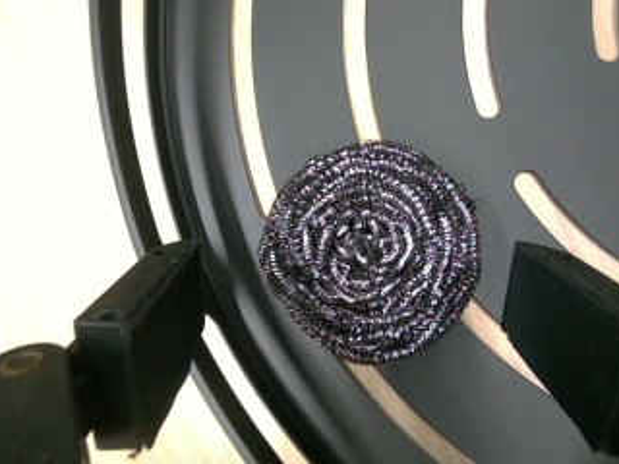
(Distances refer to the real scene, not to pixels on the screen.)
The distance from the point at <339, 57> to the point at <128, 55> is 0.079m.
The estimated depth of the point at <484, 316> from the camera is 0.140m.
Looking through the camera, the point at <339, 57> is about 0.146m away.
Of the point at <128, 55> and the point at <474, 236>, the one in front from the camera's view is the point at <474, 236>.
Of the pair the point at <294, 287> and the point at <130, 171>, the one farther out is the point at <130, 171>.
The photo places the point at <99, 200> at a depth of 0.159m.
